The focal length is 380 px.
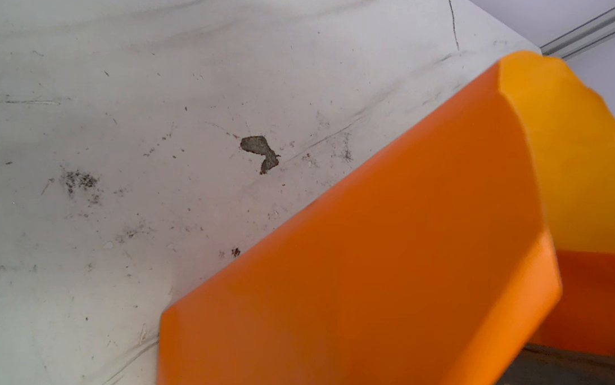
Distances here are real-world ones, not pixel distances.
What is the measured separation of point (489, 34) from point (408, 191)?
582mm

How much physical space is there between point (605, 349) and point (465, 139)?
0.144m

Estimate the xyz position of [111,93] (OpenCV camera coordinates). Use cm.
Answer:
(-11.8, -5.5, 22.1)

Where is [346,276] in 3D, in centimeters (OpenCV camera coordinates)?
(1.0, 2.1, 10.0)

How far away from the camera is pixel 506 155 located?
7.9 centimetres

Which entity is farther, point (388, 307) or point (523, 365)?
point (523, 365)

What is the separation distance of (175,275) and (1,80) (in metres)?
0.132

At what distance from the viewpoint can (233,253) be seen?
24.4 centimetres

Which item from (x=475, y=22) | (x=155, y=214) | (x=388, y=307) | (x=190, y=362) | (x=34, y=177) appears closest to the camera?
(x=388, y=307)

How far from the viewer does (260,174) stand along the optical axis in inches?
10.73

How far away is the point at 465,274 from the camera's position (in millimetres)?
78

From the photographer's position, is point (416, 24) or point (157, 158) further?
point (416, 24)

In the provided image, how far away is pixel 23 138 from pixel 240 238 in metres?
0.131

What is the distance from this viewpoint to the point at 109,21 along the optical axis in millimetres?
231

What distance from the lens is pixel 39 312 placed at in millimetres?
174

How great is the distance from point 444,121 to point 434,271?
0.033 meters

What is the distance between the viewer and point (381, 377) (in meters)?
0.085

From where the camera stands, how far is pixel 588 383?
123 mm

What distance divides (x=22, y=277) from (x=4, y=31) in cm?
12.3

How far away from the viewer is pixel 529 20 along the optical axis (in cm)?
65.3

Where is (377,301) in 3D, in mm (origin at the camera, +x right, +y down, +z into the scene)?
(16, 24, 91)

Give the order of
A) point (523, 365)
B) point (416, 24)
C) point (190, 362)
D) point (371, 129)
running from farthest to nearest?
point (416, 24) > point (371, 129) > point (190, 362) > point (523, 365)

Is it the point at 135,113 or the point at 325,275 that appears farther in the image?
the point at 135,113
